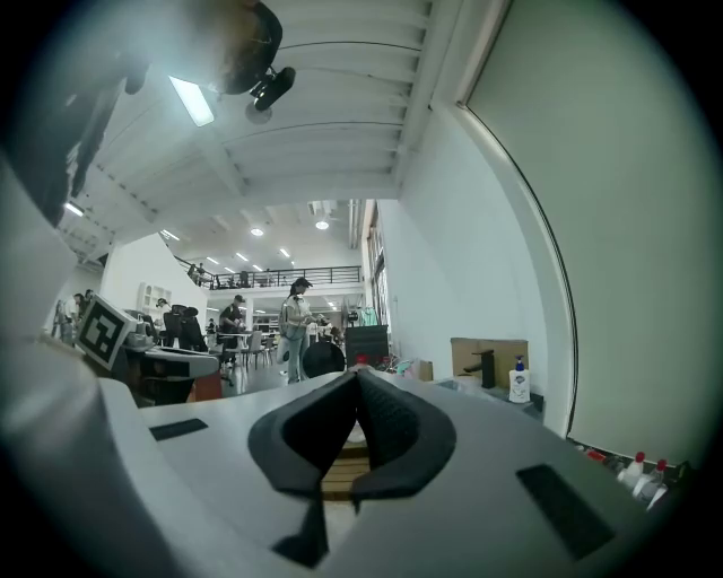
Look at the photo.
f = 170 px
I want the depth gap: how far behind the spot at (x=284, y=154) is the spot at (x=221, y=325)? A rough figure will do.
About 1.2 metres.
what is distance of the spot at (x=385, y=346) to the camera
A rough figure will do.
About 1.8 metres.
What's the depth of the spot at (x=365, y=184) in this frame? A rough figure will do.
About 1.9 metres.
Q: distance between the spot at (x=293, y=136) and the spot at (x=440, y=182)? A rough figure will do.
About 1.4 metres.
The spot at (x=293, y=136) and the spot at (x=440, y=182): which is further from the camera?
The spot at (x=293, y=136).
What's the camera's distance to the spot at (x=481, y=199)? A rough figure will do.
About 0.7 metres.
